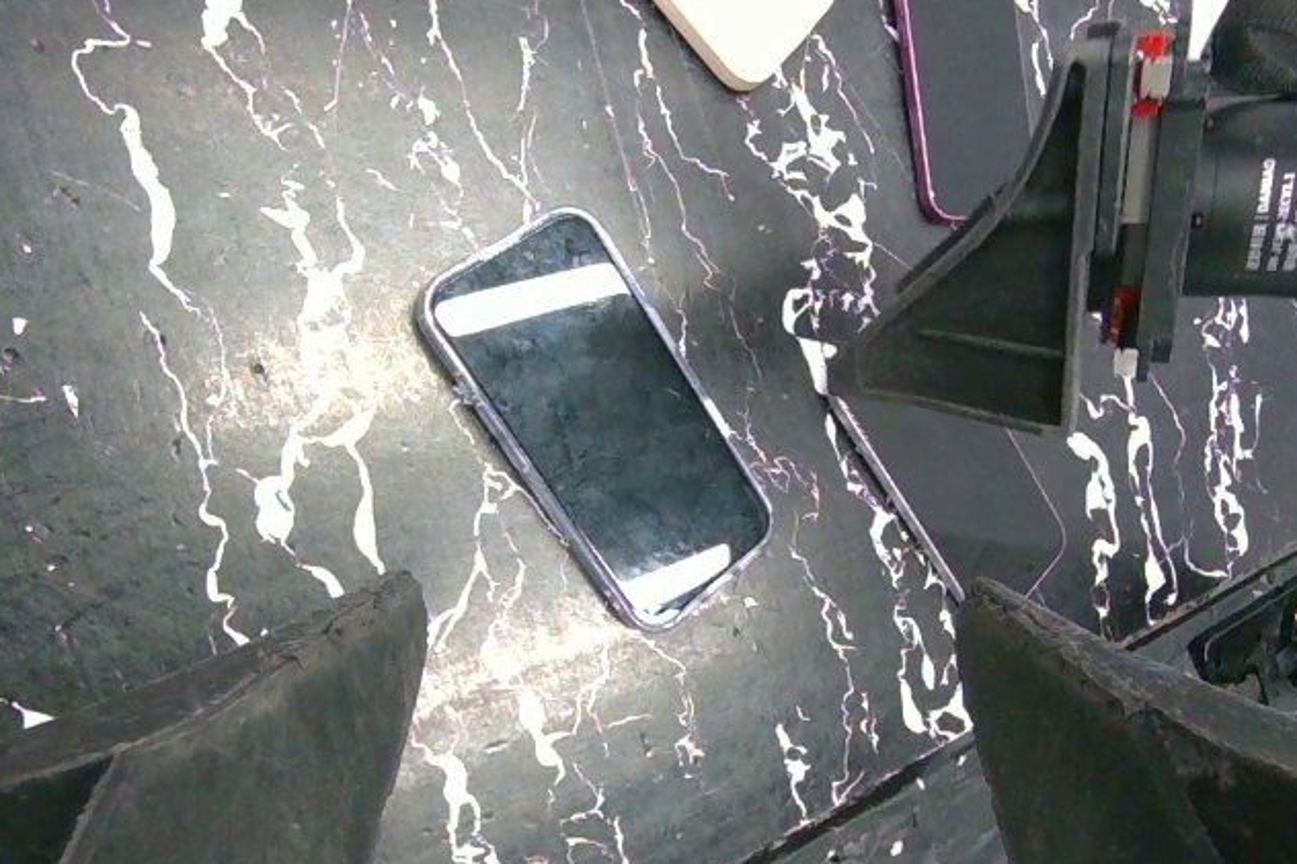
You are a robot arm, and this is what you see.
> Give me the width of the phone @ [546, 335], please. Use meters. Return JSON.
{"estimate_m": 0.076}
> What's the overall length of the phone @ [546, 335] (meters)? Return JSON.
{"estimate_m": 0.148}
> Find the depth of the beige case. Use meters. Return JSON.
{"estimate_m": 0.362}
